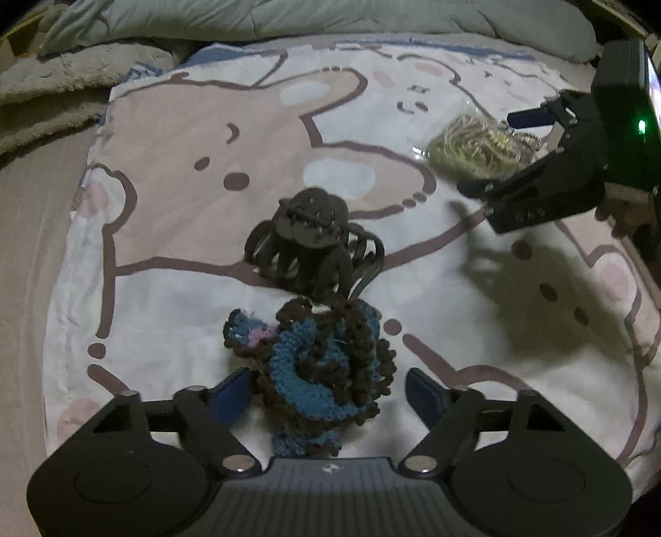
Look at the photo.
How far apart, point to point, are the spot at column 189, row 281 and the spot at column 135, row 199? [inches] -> 4.9 inches
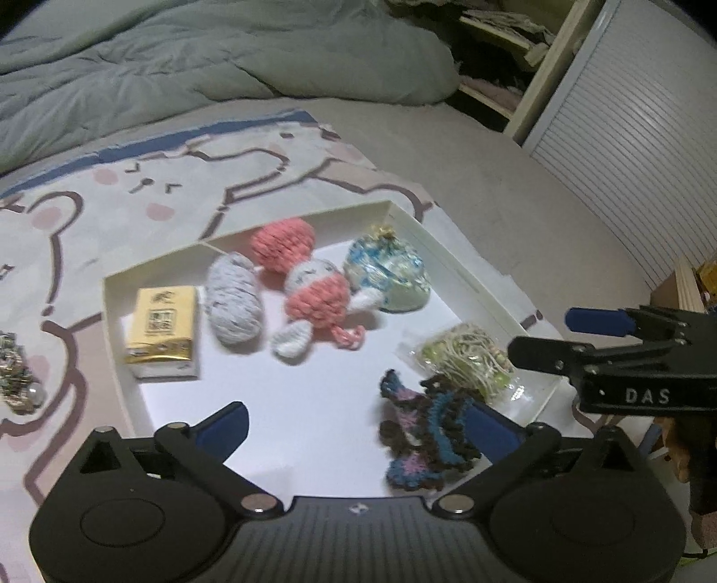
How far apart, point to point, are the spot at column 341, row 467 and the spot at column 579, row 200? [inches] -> 39.8 inches
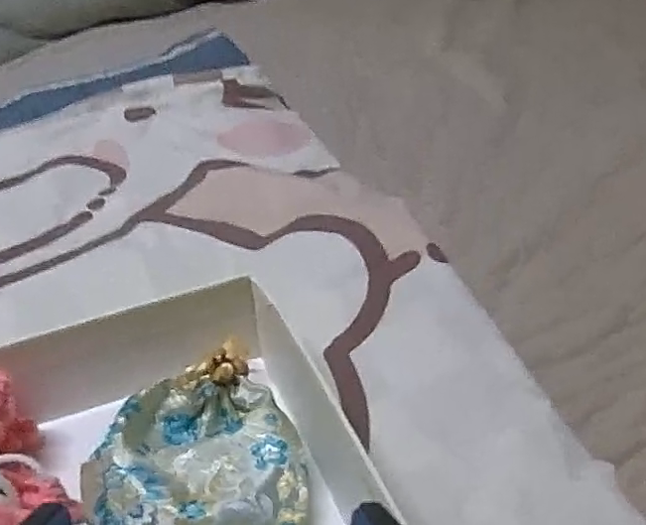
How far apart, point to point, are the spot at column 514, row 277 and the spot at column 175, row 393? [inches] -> 8.7 inches
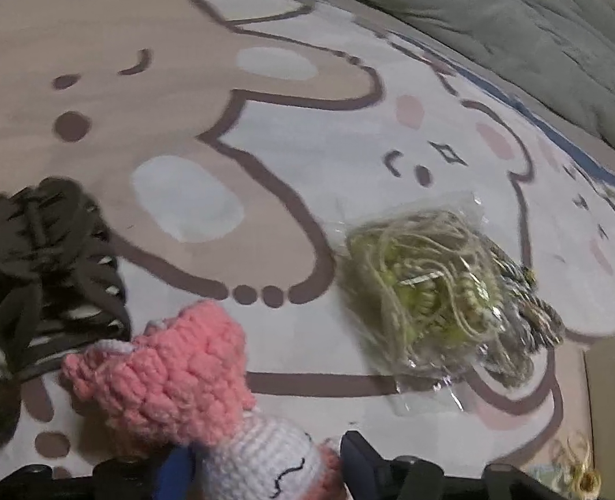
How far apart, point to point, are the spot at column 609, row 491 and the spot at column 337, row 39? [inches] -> 17.2 inches
